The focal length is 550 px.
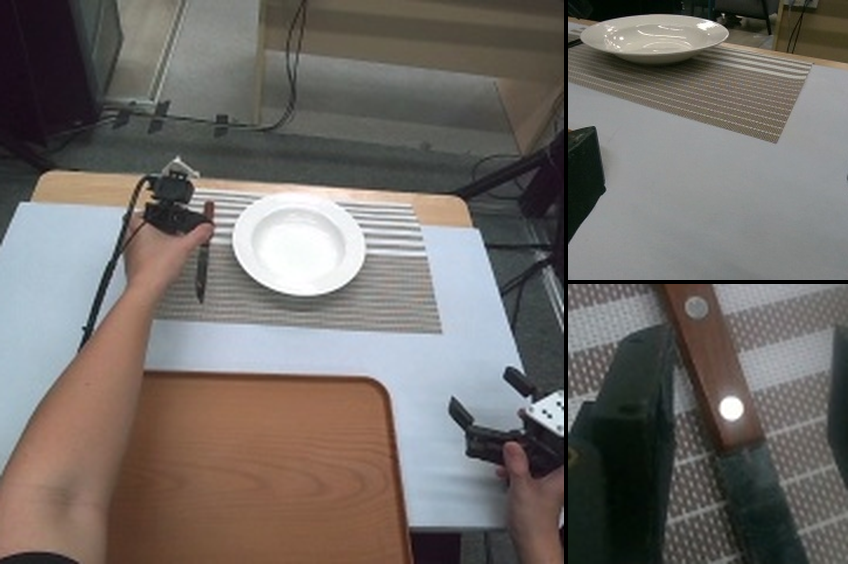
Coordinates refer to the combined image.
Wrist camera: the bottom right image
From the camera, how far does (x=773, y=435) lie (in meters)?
0.148

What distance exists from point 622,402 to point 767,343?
80mm

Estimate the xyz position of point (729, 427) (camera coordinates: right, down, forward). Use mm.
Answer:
(5, 1, 137)

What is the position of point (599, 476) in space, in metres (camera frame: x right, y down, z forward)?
(-0.014, 0.007, 0.072)

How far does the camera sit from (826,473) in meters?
0.149

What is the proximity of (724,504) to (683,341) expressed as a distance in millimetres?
42

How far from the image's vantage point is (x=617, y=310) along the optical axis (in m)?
0.146

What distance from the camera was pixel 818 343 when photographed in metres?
0.155

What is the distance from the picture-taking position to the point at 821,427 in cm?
15.1

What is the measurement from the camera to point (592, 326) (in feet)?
0.470

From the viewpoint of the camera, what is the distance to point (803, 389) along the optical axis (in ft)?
0.498

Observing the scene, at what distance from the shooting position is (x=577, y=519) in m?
0.064

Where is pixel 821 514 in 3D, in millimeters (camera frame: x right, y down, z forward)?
(29, 23, 146)

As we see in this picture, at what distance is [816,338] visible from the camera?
0.155 m
